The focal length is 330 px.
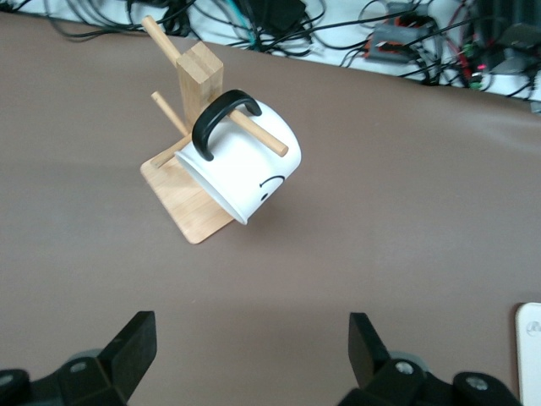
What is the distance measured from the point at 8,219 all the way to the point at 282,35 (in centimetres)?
57.3

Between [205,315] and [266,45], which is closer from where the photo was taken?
[205,315]

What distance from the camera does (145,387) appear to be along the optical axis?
493 mm

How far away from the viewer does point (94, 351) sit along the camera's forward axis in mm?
487

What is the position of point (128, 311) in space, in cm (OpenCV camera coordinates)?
(-22.6, 16.4, 50.8)

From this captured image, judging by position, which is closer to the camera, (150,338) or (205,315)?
(150,338)

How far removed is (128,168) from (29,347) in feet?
0.986

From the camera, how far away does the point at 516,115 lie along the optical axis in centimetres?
71.0

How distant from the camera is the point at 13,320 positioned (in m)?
0.478

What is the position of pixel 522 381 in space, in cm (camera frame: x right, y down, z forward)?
(45.3, 31.8, 59.2)

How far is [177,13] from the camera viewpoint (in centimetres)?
59.8

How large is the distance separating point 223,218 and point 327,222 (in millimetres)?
186

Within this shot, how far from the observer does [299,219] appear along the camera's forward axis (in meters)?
0.583

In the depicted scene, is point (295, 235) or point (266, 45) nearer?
point (295, 235)

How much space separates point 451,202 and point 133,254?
59.6 centimetres

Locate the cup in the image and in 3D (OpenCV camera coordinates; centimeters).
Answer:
[244, 156], at (-2.5, -4.3, 28.3)

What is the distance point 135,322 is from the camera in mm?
138

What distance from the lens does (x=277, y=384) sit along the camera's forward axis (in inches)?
20.74
